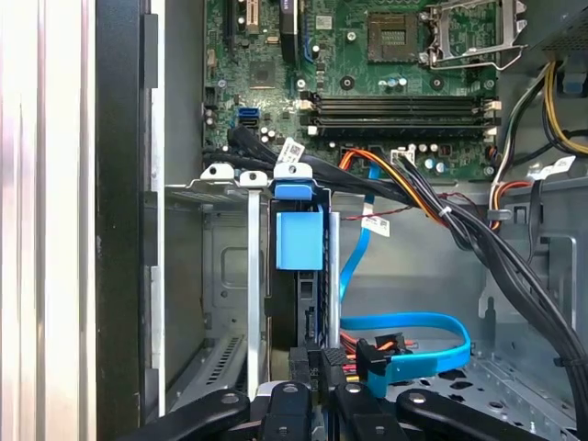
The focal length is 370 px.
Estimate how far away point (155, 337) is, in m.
0.158
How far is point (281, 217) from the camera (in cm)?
16.5
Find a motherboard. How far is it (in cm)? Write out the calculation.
Location: (333, 75)
Edge pixels: (206, 84), (495, 91)
Size in pixels = sqrt((495 - 206)**2 + (91 - 84)**2) = 289 px
Physical size ~ 24.2 cm
Distance = focal length * physical size / size in pixels = 370 * 24.2 / 289 = 31.0 cm
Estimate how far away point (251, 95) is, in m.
0.306
